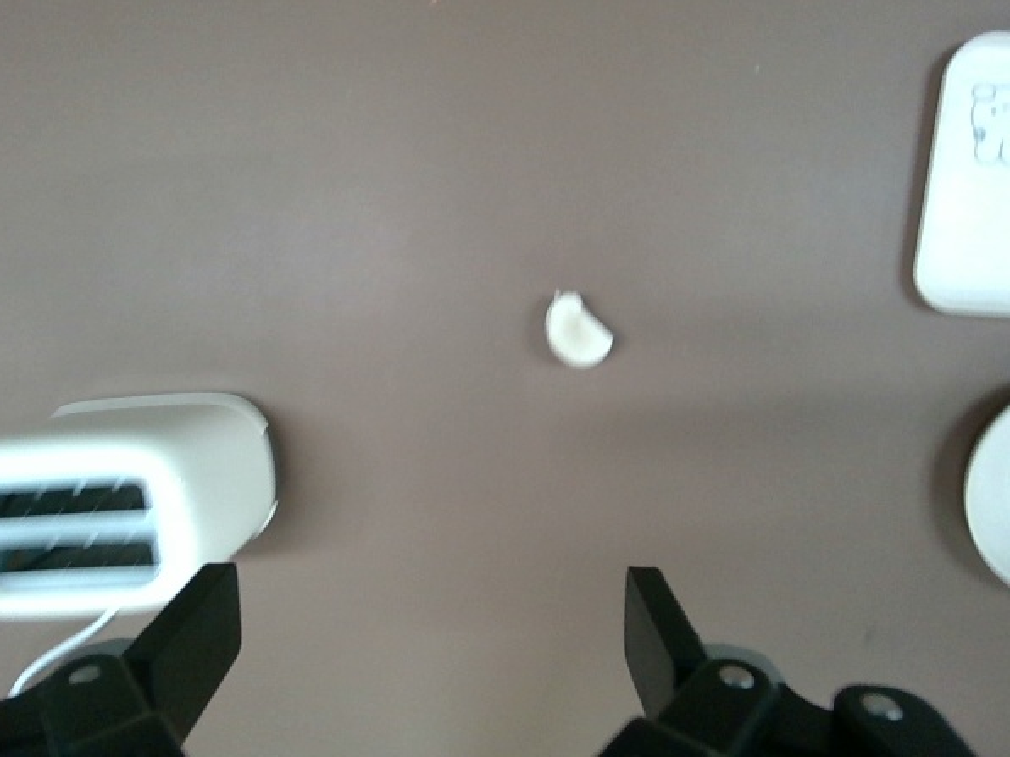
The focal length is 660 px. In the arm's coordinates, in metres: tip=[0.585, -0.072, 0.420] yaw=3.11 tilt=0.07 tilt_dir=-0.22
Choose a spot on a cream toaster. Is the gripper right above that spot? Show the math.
Cream toaster: pixel (97, 505)
Where the gripper would land: (495, 390)
Offset right in the picture ≈ -0.285 m
Offset up in the picture ≈ -0.062 m
Picture right, in the arm's axes = (cos(yaw), sin(yaw)) = (cos(3.11), sin(3.11)) = (-1.000, 0.032)
Picture up, in the arm's axes = (-sin(yaw), cos(yaw)) = (-0.032, -1.000)
Move = offset right * picture right + offset up * picture up = -0.285 * (-1.000, 0.032) + (-0.062) * (-0.032, -1.000) = (0.287, 0.053) m
New position = tip + move = (0.585, -0.072) + (0.287, 0.053) = (0.872, -0.019) m
Distance to move = sqrt(0.287^2 + 0.053^2) = 0.292 m
Lined up (within 0.02 m)? 0.292 >= 0.02, so no
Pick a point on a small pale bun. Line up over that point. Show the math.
Small pale bun: pixel (578, 331)
Where the gripper would land: (495, 390)
Offset right in the picture ≈ 0.074 m
Offset up in the picture ≈ 0.052 m
Picture right, in the arm's axes = (cos(yaw), sin(yaw)) = (cos(3.11), sin(3.11)) = (-1.000, 0.032)
Picture up, in the arm's axes = (-sin(yaw), cos(yaw)) = (-0.032, -1.000)
Move = offset right * picture right + offset up * picture up = 0.074 * (-1.000, 0.032) + 0.052 * (-0.032, -1.000) = (-0.076, -0.050) m
New position = tip + move = (0.585, -0.072) + (-0.076, -0.050) = (0.509, -0.122) m
Distance to move = sqrt((-0.076)^2 + (-0.050)^2) = 0.091 m
Lined up already (within 0.02 m)? 0.091 >= 0.02, so no
